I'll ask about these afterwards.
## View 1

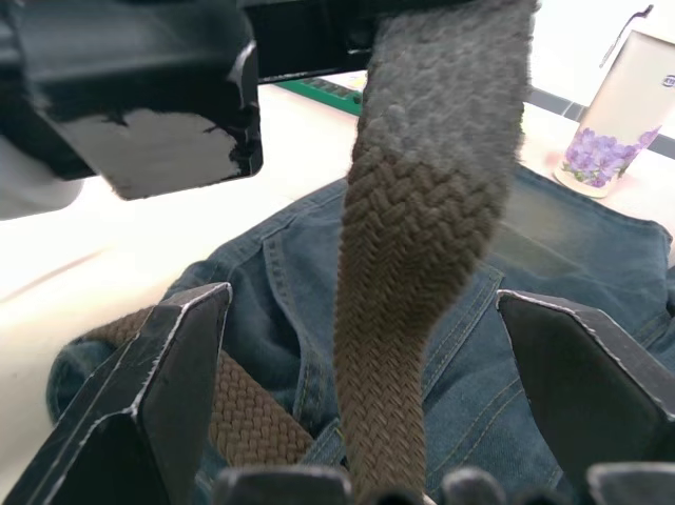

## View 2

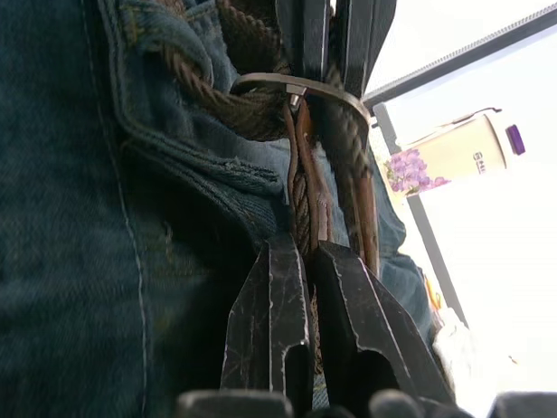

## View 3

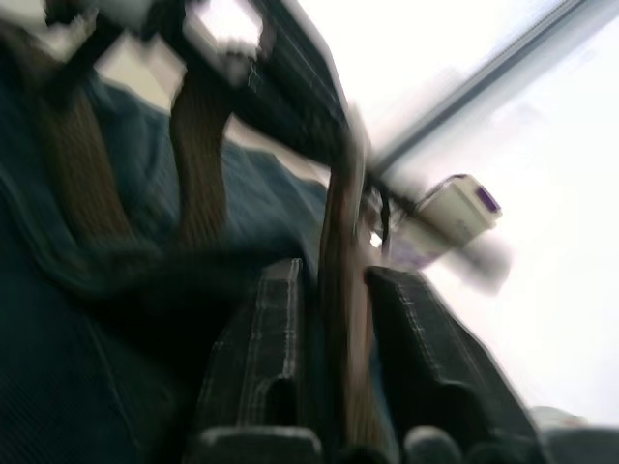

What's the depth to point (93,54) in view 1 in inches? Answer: 1.9
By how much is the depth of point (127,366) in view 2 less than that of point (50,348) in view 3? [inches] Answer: 1.4
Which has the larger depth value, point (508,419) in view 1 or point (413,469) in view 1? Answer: point (508,419) in view 1
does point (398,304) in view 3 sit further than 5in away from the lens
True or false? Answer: False.
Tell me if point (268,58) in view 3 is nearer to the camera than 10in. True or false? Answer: True.
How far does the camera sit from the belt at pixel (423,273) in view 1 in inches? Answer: 2.8
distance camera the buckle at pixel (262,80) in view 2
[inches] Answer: 3.8
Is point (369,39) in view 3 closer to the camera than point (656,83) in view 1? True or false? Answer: False.
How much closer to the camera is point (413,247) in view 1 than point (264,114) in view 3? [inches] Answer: 2.1
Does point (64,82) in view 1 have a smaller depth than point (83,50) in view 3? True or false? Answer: True.
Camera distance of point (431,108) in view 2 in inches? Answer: 30.3
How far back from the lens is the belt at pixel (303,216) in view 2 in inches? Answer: 4.0
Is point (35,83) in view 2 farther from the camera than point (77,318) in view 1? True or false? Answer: False.
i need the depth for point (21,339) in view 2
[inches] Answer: 2.6
